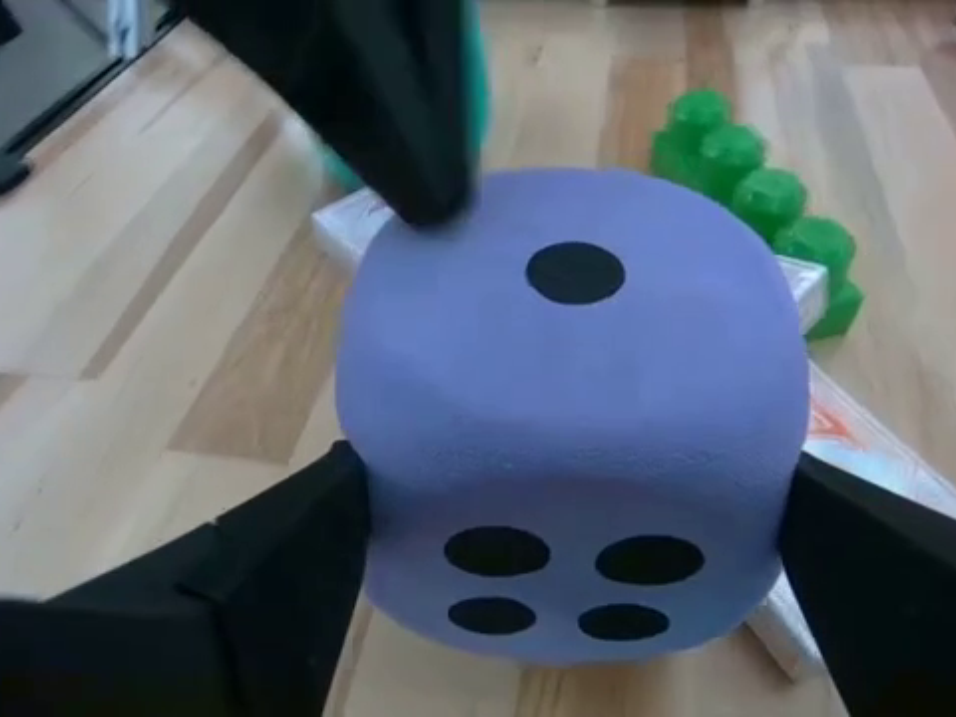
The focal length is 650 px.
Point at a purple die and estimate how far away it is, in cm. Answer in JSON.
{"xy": [572, 371], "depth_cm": 9.2}
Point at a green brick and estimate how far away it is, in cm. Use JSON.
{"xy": [845, 299], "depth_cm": 22.6}
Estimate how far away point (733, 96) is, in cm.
35.9
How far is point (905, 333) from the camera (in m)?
0.238
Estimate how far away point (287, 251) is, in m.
0.290
